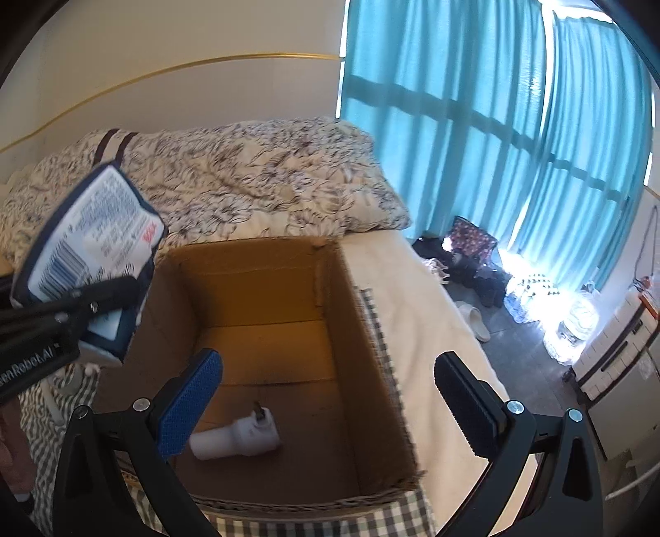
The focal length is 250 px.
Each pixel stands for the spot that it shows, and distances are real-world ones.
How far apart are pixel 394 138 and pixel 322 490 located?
4.832 feet

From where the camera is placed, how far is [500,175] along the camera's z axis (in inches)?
55.63

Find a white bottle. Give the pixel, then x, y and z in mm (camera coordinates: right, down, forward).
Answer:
(235, 440), at (-94, 162, 205)

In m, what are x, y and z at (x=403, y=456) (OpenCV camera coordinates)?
(0.044, 0.108, 0.121)

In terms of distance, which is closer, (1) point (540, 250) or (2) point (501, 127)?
(2) point (501, 127)

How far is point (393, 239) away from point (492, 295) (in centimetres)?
119.6

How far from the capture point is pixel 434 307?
0.429 m

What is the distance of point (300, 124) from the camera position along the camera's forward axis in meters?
0.689

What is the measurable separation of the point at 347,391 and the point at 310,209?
0.363 m

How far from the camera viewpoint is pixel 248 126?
2.367ft

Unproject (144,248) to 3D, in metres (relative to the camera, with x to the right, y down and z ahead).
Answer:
(-0.120, -0.019, 0.133)

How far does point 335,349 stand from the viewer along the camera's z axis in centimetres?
32.7

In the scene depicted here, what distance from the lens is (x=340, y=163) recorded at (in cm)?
62.6

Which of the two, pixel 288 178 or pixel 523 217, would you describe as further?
pixel 523 217

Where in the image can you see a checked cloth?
[396,512]

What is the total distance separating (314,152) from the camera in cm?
64.5

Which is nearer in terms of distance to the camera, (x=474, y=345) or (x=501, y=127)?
(x=474, y=345)

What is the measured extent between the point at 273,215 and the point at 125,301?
0.434 meters

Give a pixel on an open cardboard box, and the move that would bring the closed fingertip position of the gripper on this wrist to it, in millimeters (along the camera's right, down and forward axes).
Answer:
(359, 330), offset (24, 8, 82)

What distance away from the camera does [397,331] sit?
0.382 meters
